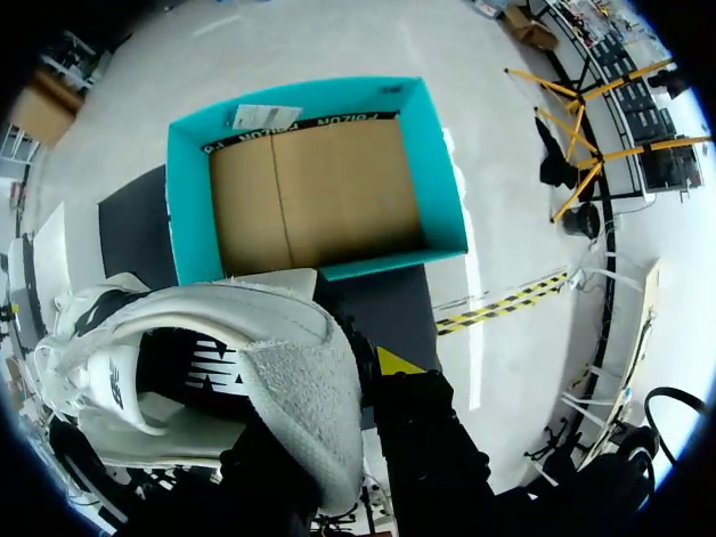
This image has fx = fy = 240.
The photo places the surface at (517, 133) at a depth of 1.25 meters.
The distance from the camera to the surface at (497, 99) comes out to 1.21 meters.
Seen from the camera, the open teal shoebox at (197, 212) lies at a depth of 0.33 meters.
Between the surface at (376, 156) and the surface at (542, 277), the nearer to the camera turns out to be the surface at (376, 156).
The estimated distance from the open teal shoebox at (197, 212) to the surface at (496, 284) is 1.52 meters.
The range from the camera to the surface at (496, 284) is 1.33 meters.
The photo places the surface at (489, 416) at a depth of 1.49 meters.
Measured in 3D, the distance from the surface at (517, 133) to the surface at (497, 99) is 0.29 meters.
